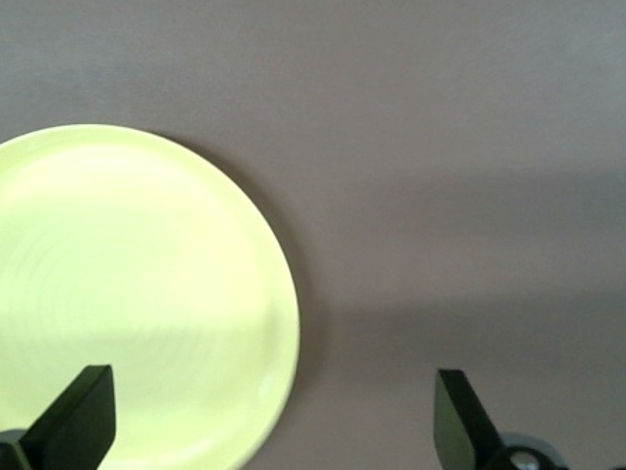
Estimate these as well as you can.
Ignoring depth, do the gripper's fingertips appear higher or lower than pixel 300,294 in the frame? lower
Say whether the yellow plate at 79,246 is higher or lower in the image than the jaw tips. higher
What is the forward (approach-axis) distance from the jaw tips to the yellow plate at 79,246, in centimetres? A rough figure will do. about 9 cm
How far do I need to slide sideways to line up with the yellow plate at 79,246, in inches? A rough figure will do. left 4 in
